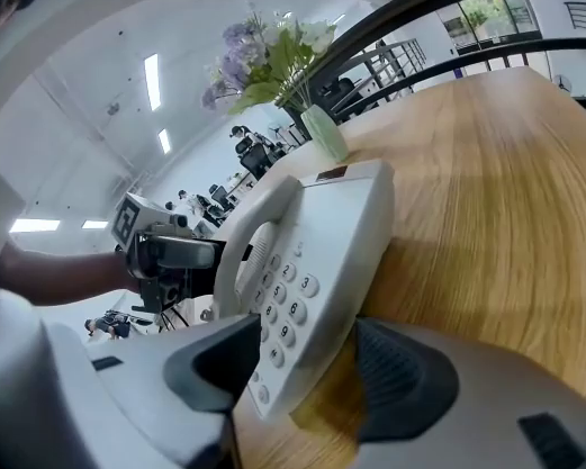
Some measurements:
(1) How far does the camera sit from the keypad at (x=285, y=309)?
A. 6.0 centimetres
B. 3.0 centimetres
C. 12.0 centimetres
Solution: C
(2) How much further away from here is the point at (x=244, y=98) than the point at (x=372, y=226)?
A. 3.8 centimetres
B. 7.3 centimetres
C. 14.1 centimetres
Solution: C
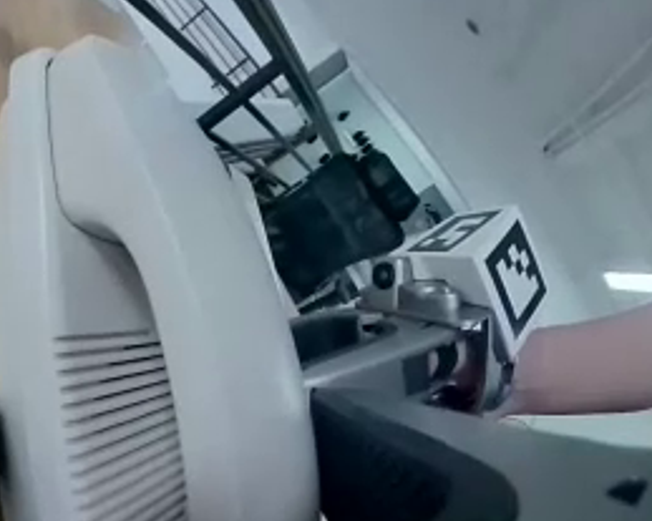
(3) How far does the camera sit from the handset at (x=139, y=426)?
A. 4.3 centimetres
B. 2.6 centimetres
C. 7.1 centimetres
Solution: C
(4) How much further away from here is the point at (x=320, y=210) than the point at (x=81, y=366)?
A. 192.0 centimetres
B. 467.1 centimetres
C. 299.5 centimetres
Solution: A
